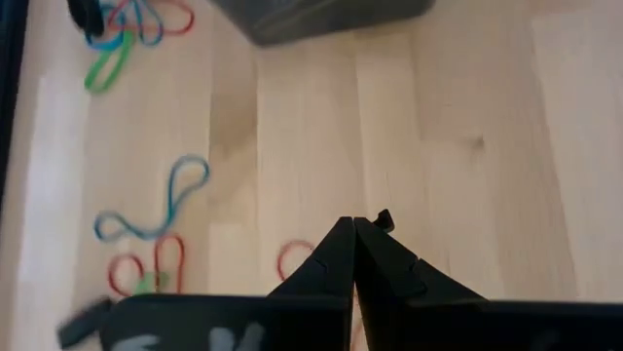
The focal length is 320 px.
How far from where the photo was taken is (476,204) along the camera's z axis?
0.237 m

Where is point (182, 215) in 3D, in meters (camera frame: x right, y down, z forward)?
(-0.120, 0.034, 0.285)

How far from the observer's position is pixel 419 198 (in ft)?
0.810

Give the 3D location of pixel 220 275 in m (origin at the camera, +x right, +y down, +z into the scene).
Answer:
(-0.080, 0.083, 0.269)

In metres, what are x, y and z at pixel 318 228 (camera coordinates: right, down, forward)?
(0.004, 0.041, 0.259)

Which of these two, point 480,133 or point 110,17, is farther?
point 110,17

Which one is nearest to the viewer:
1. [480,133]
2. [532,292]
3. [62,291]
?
[532,292]

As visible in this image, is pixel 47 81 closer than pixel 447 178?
No

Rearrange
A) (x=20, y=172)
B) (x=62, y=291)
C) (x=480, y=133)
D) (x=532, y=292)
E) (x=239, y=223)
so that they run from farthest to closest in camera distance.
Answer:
(x=20, y=172)
(x=62, y=291)
(x=239, y=223)
(x=480, y=133)
(x=532, y=292)

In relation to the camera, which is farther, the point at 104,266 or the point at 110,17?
the point at 110,17

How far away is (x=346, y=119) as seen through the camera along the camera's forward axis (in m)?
0.270

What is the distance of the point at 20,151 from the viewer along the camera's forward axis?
337mm

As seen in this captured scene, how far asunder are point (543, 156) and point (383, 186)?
120mm

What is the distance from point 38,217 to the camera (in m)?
0.317

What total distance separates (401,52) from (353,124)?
0.075 meters

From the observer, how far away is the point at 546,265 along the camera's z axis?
0.221 metres

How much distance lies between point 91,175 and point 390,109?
0.976 feet

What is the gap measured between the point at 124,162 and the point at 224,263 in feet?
0.482

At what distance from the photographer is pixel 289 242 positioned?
261 mm

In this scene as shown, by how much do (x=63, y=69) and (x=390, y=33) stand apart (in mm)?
352

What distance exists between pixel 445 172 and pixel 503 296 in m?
0.098

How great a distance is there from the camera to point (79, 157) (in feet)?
1.050

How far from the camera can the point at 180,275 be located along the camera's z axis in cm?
27.6
